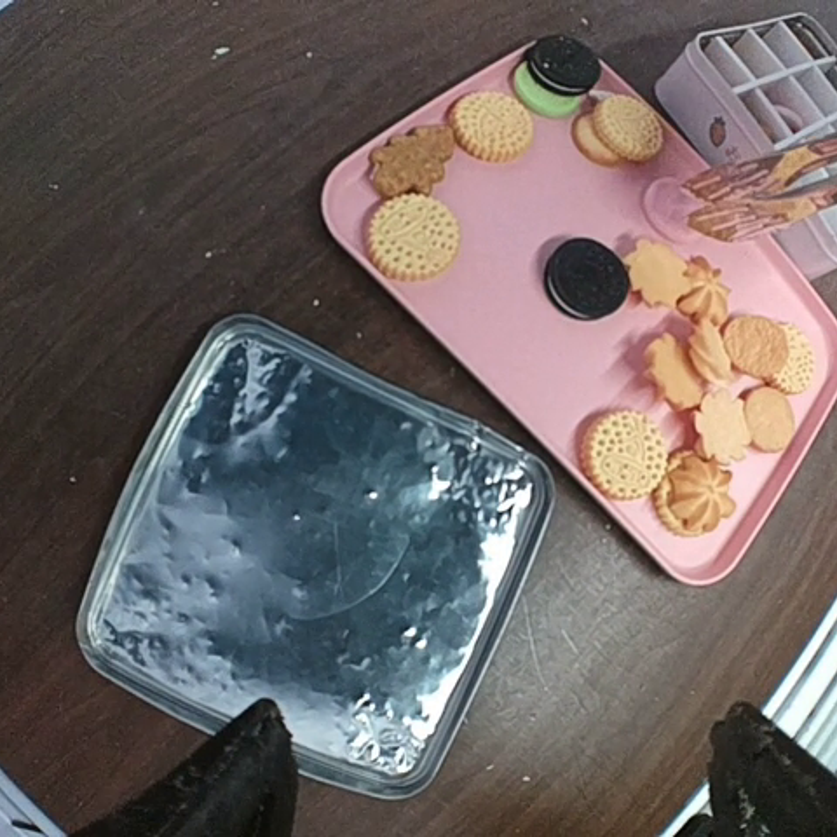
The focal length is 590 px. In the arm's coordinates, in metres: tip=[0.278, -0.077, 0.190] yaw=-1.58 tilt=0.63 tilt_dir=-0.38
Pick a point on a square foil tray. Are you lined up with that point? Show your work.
Square foil tray: pixel (319, 544)
Going straight down, the gripper lands at: (404, 606)
Offset right in the picture ≈ -0.040 m
Offset up in the picture ≈ 0.029 m
Picture right, in the arm's axes = (cos(yaw), sin(yaw)) = (cos(-1.58), sin(-1.58)) = (-0.009, -1.000)
Picture up, in the arm's axes = (-sin(yaw), cos(yaw)) = (1.000, -0.009)
Move = offset right * picture right + offset up * picture up = -0.040 * (-0.009, -1.000) + 0.029 * (1.000, -0.009) = (0.029, 0.040) m
Target = tip + move = (0.278, -0.077) + (0.029, 0.040) = (0.307, -0.037) m
Distance to move = sqrt(0.029^2 + 0.040^2) = 0.049 m
Lined up (within 0.02 m)? 0.049 >= 0.02, so no
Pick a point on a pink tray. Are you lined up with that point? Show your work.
Pink tray: pixel (560, 370)
Going straight down, the gripper lands at: (404, 606)
Offset right in the picture ≈ 0.079 m
Offset up in the picture ≈ 0.119 m
Picture right, in the arm's axes = (cos(yaw), sin(yaw)) = (cos(-1.58), sin(-1.58)) = (-0.009, -1.000)
Picture up, in the arm's axes = (-sin(yaw), cos(yaw)) = (1.000, -0.009)
Move = offset right * picture right + offset up * picture up = 0.079 * (-0.009, -1.000) + 0.119 * (1.000, -0.009) = (0.118, -0.080) m
Target = tip + move = (0.278, -0.077) + (0.118, -0.080) = (0.396, -0.157) m
Distance to move = sqrt(0.118^2 + (-0.080)^2) = 0.143 m
Lined up (within 0.02 m)? 0.143 >= 0.02, so no
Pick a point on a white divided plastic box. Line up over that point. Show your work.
White divided plastic box: pixel (754, 88)
Going straight down, the gripper lands at: (404, 606)
Offset right in the picture ≈ 0.209 m
Offset up in the picture ≈ 0.319 m
Picture right, in the arm's axes = (cos(yaw), sin(yaw)) = (cos(-1.58), sin(-1.58)) = (-0.009, -1.000)
Picture up, in the arm's axes = (-sin(yaw), cos(yaw)) = (1.000, -0.009)
Move = offset right * picture right + offset up * picture up = 0.209 * (-0.009, -1.000) + 0.319 * (1.000, -0.009) = (0.317, -0.212) m
Target = tip + move = (0.278, -0.077) + (0.317, -0.212) = (0.595, -0.289) m
Distance to move = sqrt(0.317^2 + (-0.212)^2) = 0.381 m
Lined up already (within 0.02 m)? 0.381 >= 0.02, so no
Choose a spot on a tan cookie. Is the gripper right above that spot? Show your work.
Tan cookie: pixel (414, 236)
Going straight down, the gripper lands at: (404, 606)
Offset right in the picture ≈ -0.003 m
Offset up in the picture ≈ 0.180 m
Picture right, in the arm's axes = (cos(yaw), sin(yaw)) = (cos(-1.58), sin(-1.58)) = (-0.009, -1.000)
Picture up, in the arm's axes = (-sin(yaw), cos(yaw)) = (1.000, -0.009)
Move = offset right * picture right + offset up * picture up = -0.003 * (-0.009, -1.000) + 0.180 * (1.000, -0.009) = (0.180, 0.001) m
Target = tip + move = (0.278, -0.077) + (0.180, 0.001) = (0.458, -0.076) m
Distance to move = sqrt(0.180^2 + 0.001^2) = 0.180 m
Lined up (within 0.02 m)? 0.180 >= 0.02, so no
